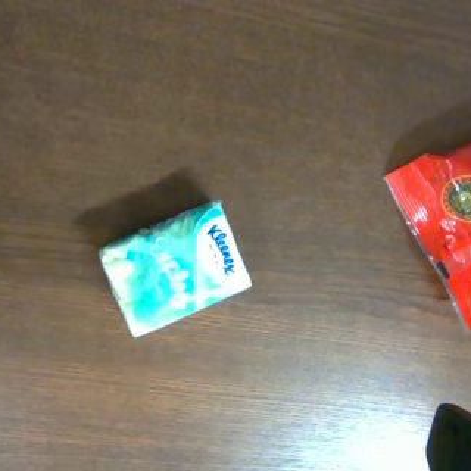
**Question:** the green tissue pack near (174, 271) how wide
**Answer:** 7.3cm

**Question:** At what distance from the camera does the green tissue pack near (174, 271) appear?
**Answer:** 26.4cm

